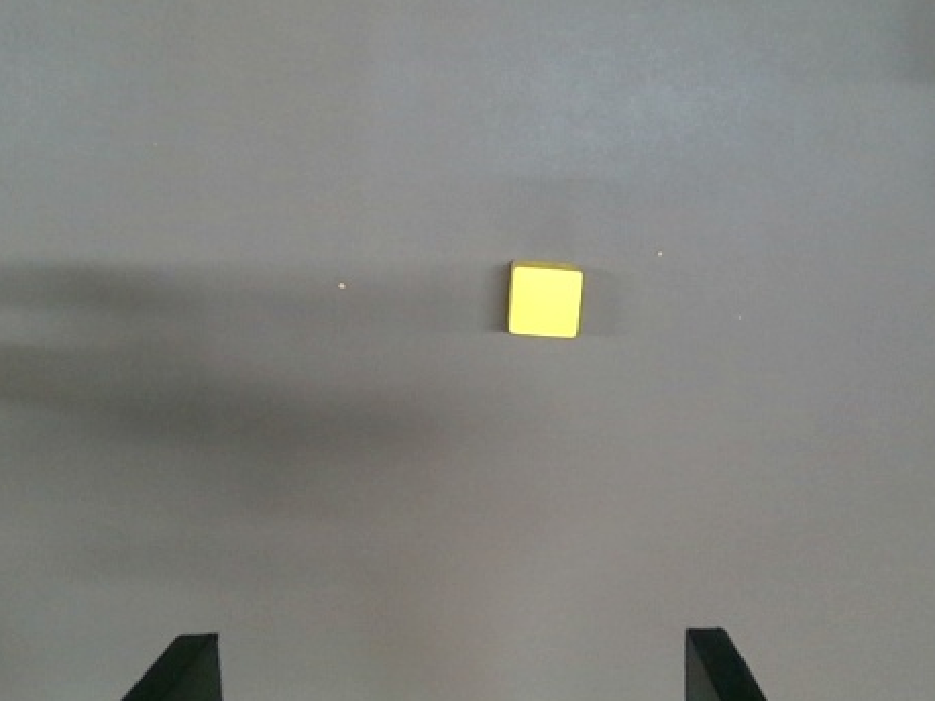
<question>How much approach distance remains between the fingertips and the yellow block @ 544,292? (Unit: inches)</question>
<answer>16.4 in</answer>
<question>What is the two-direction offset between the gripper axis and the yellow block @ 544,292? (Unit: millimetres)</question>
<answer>43 mm to the right; 59 mm up</answer>
